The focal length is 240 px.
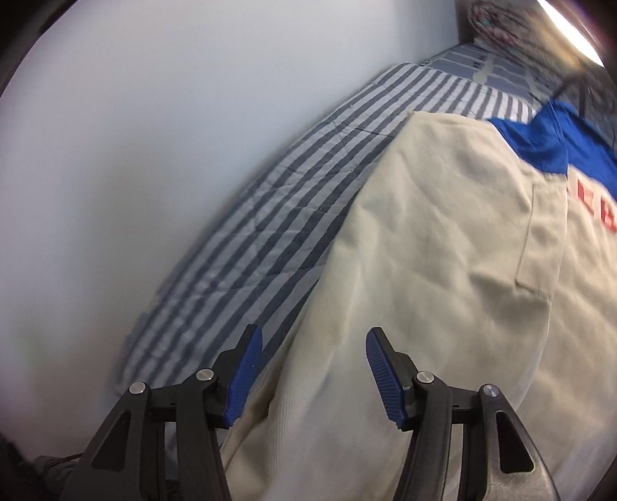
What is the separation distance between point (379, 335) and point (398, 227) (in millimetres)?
77

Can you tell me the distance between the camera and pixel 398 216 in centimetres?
14.9

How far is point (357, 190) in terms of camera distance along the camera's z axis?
0.218 m

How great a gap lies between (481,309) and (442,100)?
0.312 m

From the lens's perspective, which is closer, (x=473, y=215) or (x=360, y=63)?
(x=473, y=215)

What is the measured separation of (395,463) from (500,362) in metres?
0.095

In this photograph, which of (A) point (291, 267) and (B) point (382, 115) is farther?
(B) point (382, 115)

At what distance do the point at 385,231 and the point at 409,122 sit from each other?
0.132 m

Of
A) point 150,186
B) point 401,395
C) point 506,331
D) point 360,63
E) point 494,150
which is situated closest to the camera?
point 401,395

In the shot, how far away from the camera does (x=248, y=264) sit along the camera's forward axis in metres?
0.210

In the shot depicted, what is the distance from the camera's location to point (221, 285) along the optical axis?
20.7 centimetres

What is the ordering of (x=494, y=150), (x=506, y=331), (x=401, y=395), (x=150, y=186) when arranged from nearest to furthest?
(x=401, y=395) < (x=506, y=331) < (x=494, y=150) < (x=150, y=186)

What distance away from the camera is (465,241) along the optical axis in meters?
0.143

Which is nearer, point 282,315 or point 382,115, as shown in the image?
point 282,315

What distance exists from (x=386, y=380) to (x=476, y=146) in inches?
8.36

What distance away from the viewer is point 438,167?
0.161 meters

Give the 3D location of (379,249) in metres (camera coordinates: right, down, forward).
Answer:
(0.046, -0.001, 0.152)

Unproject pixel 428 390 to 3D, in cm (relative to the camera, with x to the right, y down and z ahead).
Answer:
(3.9, 4.5, 6.1)

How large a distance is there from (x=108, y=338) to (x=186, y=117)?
0.301m

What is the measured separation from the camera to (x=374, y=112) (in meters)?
0.278

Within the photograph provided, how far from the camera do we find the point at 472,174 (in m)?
0.152

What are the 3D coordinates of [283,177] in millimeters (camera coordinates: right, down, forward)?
(-27, -80, 252)

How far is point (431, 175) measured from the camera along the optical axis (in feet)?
0.519
